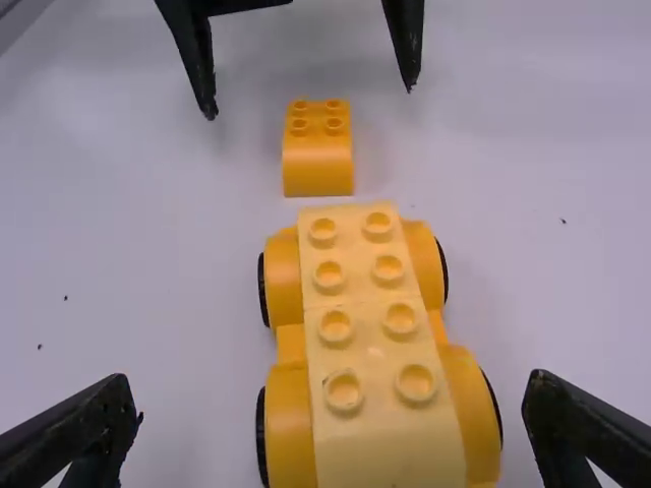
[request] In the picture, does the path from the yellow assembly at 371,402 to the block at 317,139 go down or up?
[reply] up
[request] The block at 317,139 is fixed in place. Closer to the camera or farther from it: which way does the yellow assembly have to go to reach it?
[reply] farther
